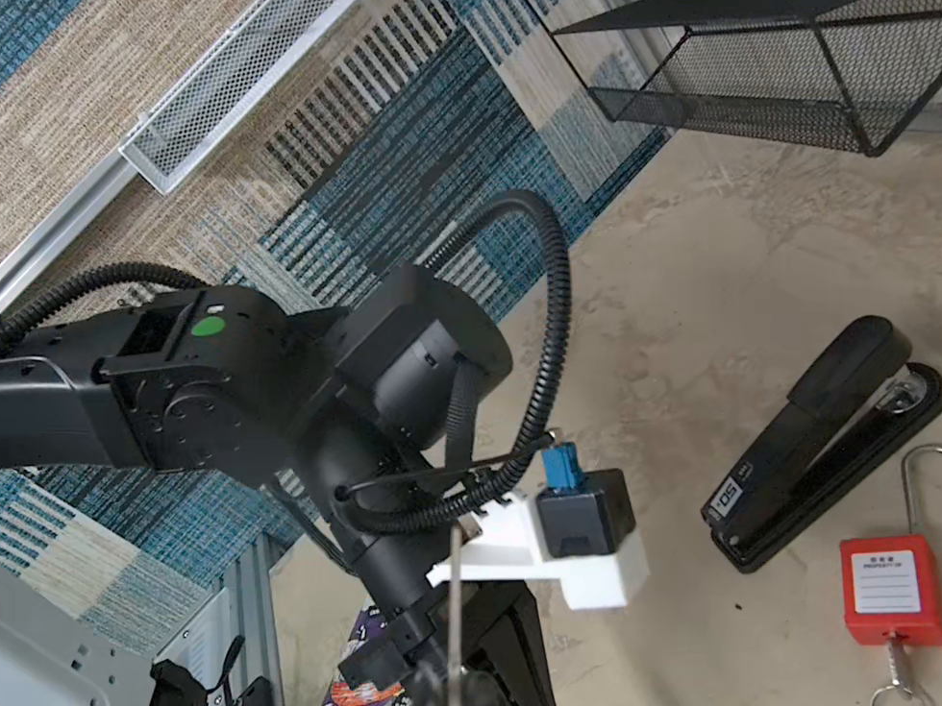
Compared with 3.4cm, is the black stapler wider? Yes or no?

yes

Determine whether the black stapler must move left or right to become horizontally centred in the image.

left

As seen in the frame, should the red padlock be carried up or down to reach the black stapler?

up

